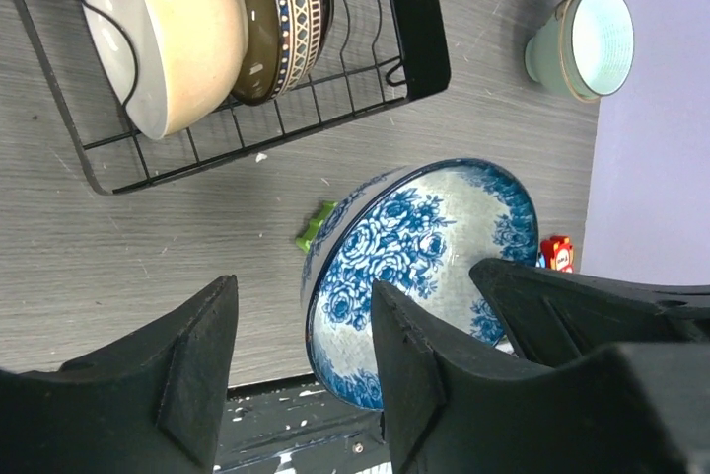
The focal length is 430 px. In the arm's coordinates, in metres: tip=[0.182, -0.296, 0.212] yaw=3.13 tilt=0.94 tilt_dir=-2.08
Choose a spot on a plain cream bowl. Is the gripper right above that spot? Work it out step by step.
Plain cream bowl: at (188, 34)
Going straight down, the gripper lands at: (160, 244)
Error right in the picture ≈ -0.014 m, ignoring height (the point only appears right of the landing spot because of the viewpoint)
Error up in the picture ≈ 0.108 m
Picture right, in the arm's axes = (cos(yaw), sin(yaw)) = (cos(3.13), sin(3.13)) = (-1.000, 0.012)
Picture up, in the arm's axes = (-sin(yaw), cos(yaw)) = (-0.012, -1.000)
Move = error right × picture right + error up × picture up = -0.014 × (-1.000, 0.012) + 0.108 × (-0.012, -1.000) = (0.013, -0.108) m
New position = tip + move = (0.182, -0.296) + (0.013, -0.108) = (0.195, -0.404) m
Distance to move = √(0.013² + (-0.108)²) = 0.109 m
Lined up (within 0.02 m)? 0.109 ≥ 0.02, so no
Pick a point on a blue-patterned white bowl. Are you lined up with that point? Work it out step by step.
Blue-patterned white bowl: at (441, 214)
Going straight down, the gripper lands at: (160, 244)
Error right in the picture ≈ 0.093 m
Error up in the picture ≈ 0.024 m
Picture right, in the arm's axes = (cos(yaw), sin(yaw)) = (cos(3.13), sin(3.13)) = (-1.000, 0.012)
Picture up, in the arm's axes = (-sin(yaw), cos(yaw)) = (-0.012, -1.000)
Move = error right × picture right + error up × picture up = 0.093 × (-1.000, 0.012) + 0.024 × (-0.012, -1.000) = (-0.093, -0.023) m
New position = tip + move = (0.182, -0.296) + (-0.093, -0.023) = (0.089, -0.319) m
Distance to move = √((-0.093)² + (-0.023)²) = 0.096 m
Lined up (within 0.02 m)? 0.096 ≥ 0.02, so no
